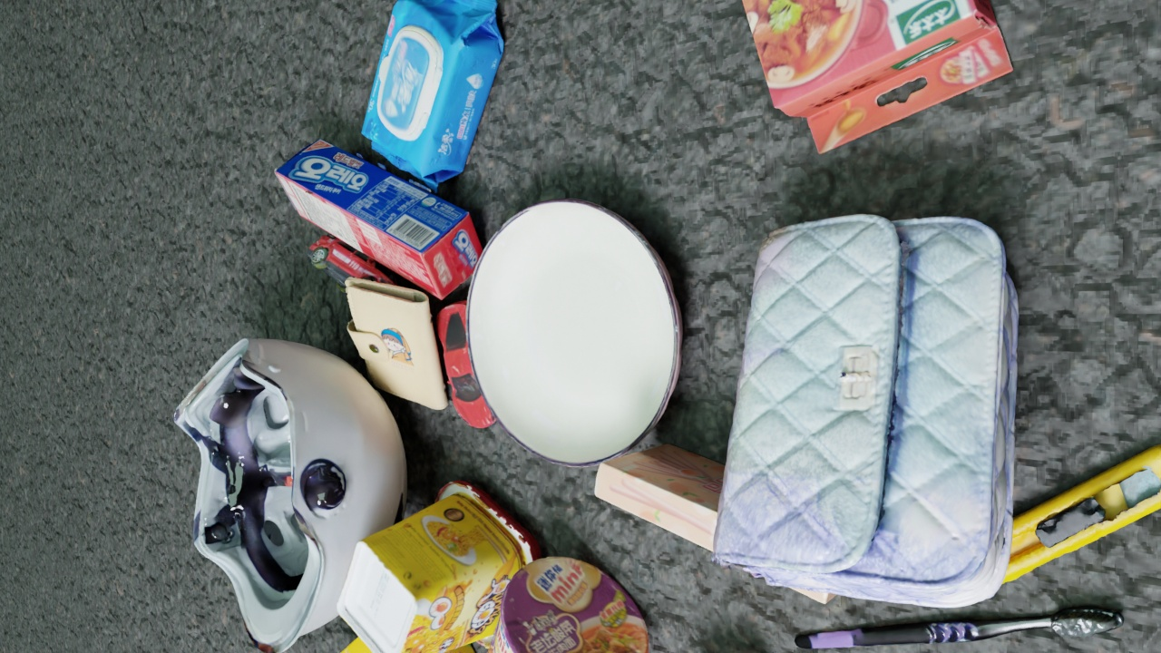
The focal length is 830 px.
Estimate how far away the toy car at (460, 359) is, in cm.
68.3
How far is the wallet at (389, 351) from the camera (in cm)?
69.9
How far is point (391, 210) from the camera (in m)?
0.674
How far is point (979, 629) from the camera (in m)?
0.471
